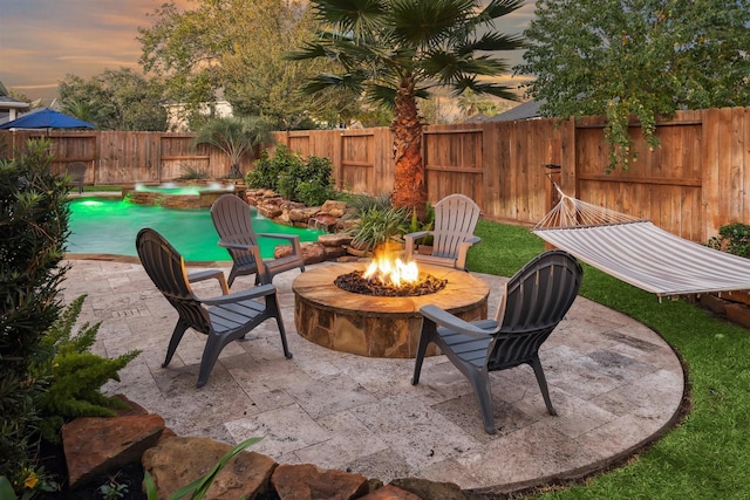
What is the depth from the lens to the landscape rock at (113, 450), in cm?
202.3
